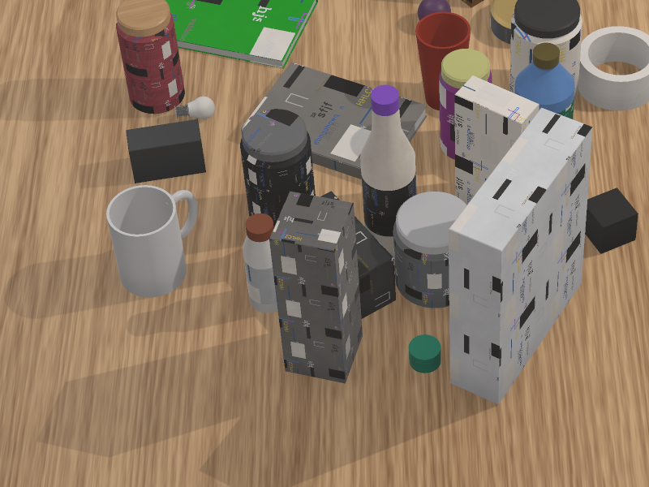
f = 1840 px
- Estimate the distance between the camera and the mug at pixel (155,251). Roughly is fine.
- 202 centimetres
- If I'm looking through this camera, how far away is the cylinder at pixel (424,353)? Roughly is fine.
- 197 centimetres
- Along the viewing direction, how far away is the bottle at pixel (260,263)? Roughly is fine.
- 198 centimetres
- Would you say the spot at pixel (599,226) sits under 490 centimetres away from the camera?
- yes
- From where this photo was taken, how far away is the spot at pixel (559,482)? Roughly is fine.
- 188 centimetres
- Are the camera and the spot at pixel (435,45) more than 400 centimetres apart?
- no
